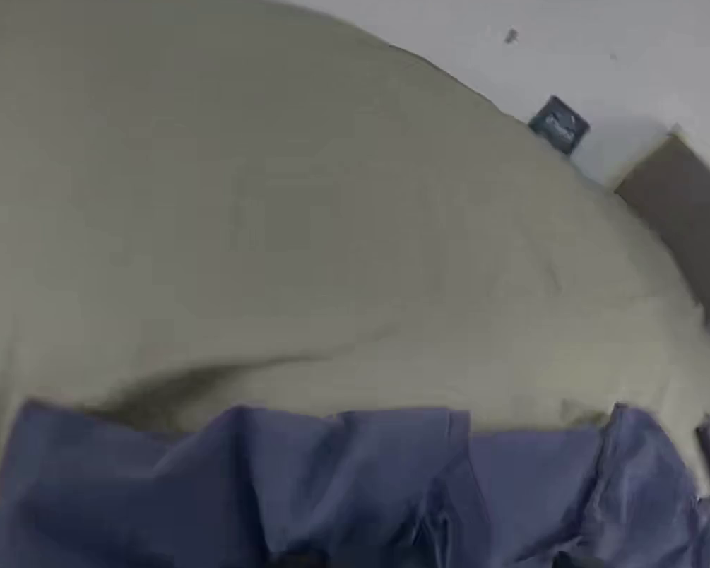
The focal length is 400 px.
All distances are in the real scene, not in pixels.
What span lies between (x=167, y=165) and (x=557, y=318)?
0.350 meters

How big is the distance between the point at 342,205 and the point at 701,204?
107.7 cm

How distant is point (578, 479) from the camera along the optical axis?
0.626 ft

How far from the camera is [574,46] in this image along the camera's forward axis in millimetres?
913

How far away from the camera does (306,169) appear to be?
1.003 feet

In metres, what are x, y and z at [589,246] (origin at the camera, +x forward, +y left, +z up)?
(0.553, -0.355, 0.075)

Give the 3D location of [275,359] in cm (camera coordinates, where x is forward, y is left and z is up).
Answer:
(18.8, 3.8, -3.4)

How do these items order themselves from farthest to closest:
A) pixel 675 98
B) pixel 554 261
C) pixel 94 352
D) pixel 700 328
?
pixel 675 98 → pixel 700 328 → pixel 554 261 → pixel 94 352

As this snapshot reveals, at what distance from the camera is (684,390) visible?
43.8 cm

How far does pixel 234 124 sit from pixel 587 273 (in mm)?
450

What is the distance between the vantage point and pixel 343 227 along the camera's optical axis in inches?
10.93

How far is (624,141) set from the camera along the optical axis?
43.05 inches

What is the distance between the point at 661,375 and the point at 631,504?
0.343 metres

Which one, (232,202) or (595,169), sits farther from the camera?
(595,169)

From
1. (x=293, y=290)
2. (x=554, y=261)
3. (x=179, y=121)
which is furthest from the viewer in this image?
(x=554, y=261)

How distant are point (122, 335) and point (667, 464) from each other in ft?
1.085

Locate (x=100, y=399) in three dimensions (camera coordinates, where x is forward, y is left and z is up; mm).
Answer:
(140, 105, -38)

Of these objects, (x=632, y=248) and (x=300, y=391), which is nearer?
(x=300, y=391)

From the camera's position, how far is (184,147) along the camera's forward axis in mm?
262

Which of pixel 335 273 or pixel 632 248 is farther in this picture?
pixel 632 248

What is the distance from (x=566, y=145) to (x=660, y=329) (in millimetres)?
830

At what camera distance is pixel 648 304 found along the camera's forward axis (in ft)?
1.804

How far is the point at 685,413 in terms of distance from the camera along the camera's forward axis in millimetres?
404
